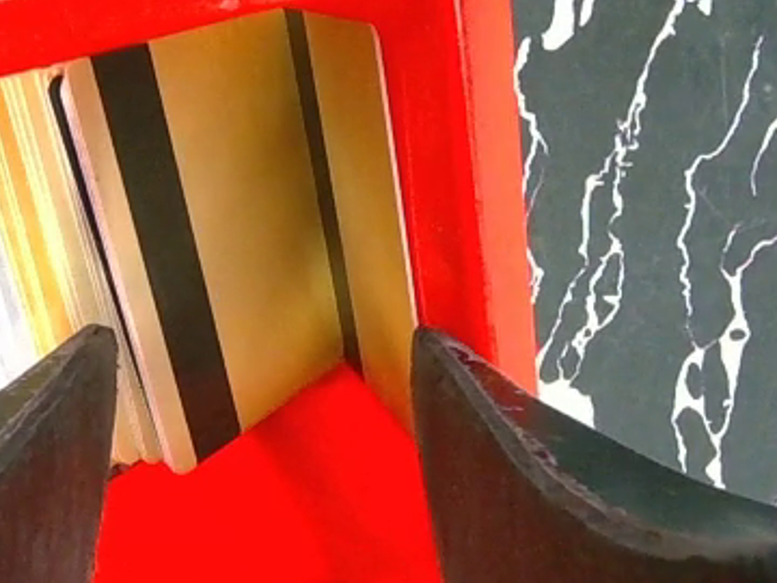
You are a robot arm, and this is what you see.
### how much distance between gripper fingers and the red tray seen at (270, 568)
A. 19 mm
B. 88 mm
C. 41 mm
C

